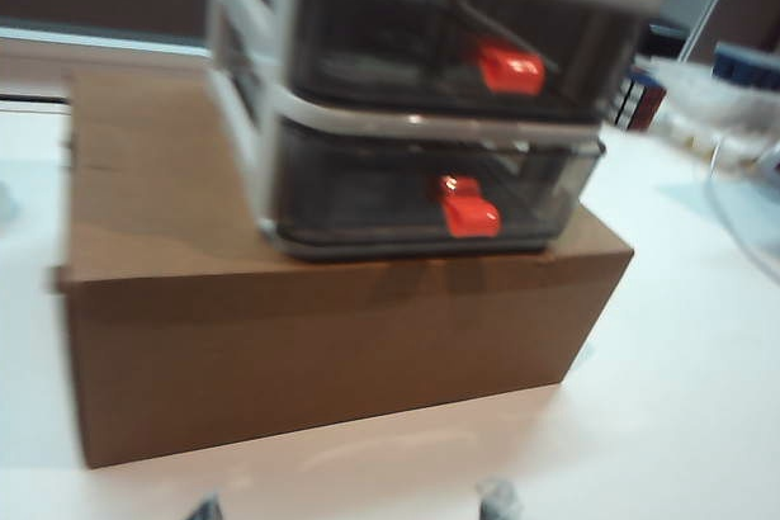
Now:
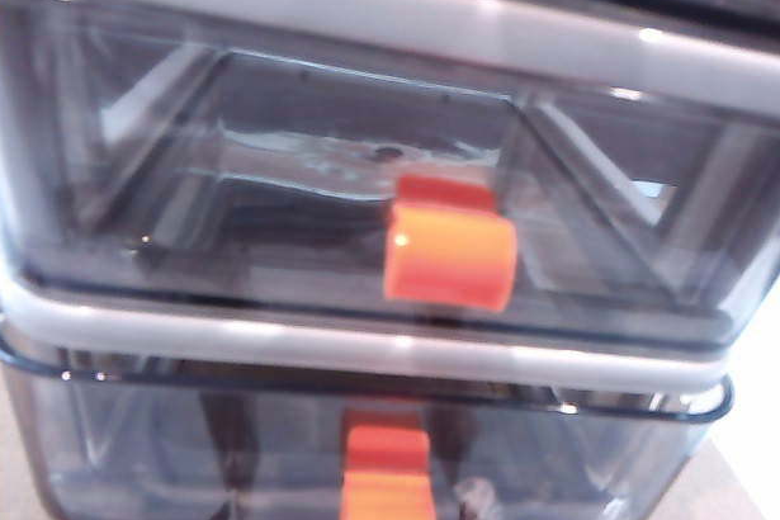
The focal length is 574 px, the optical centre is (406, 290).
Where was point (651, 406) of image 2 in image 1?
[571, 151]
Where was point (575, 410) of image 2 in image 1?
[538, 158]
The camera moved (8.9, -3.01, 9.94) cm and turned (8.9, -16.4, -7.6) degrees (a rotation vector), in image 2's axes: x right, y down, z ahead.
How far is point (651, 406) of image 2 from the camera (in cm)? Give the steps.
Match in image 1: (571, 151)
Lens distortion: small
With the camera's turn undone = (571, 151) rotated by (-8.9, 16.4, 7.6) degrees = (778, 267)
Parallax in y = 267 − 406 = -139 px
Pixels from centre = 267 − 290 = -23 px
Depth = (focal length × move down − pixels from centre × move ahead) / parallax = (574 × (-3.01) − (-23) × 9.94) / (-139) = (-1727.74 − (-228.62)) / (-139) = -1499.12 / (-139) = 10.8 cm
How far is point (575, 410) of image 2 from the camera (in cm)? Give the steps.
Match in image 1: (538, 158)
Lens distortion: small
With the camera's turn undone = (538, 158) rotated by (-8.9, 16.4, 7.6) degrees = (736, 271)
Parallax in x = 736 − 575 = 161 px
Pixels from centre = 736 − 406 = 330 px
Depth = (focal length × move right − pixels from centre × move ahead) / parallax = (574 × 8.9 − 330 × 9.94) / 161 = (5108.6 − 3280.2) / 161 = 1828.4 / 161 = 11.4 cm
